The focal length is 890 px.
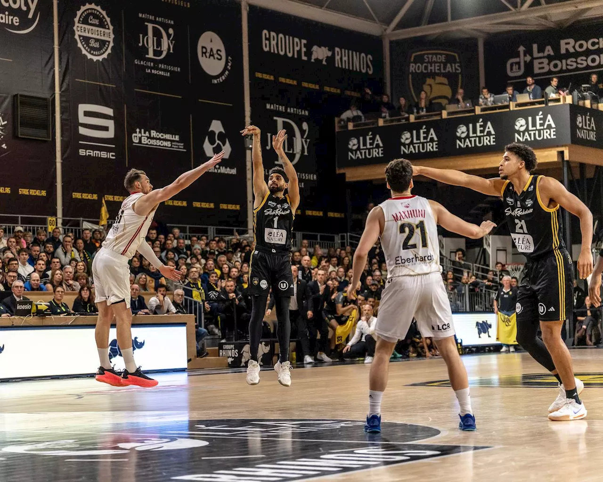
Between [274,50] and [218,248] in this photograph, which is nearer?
[218,248]

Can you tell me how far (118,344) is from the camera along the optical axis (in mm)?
9656

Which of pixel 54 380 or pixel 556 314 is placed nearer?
pixel 556 314

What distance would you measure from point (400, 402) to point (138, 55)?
61.5ft

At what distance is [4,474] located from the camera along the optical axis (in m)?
4.69

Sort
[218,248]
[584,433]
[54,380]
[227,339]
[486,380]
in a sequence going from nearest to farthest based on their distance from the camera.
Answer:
[584,433], [486,380], [54,380], [227,339], [218,248]

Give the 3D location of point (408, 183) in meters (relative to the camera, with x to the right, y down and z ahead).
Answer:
(0.77, -0.41, 6.34)

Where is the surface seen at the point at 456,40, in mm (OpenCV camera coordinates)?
(5797, -7526, 33188)

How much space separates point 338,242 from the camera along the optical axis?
1176 inches

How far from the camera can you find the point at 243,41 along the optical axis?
28156mm

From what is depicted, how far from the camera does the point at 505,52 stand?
32.9m

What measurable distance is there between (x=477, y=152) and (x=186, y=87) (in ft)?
29.3

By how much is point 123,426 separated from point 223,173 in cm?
2041

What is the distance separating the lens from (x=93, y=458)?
524 centimetres

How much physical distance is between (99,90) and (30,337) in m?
10.7

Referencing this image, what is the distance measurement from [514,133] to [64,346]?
50.8ft

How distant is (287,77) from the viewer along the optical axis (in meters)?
29.5

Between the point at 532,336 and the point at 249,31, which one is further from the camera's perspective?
the point at 249,31

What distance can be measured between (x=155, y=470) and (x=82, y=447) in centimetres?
121

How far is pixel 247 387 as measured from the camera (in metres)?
11.3

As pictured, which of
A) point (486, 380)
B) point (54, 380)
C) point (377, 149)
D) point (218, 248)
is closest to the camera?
point (486, 380)

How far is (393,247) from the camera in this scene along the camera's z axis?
6188mm

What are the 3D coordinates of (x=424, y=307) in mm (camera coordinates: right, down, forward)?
(850, 462, 6137)
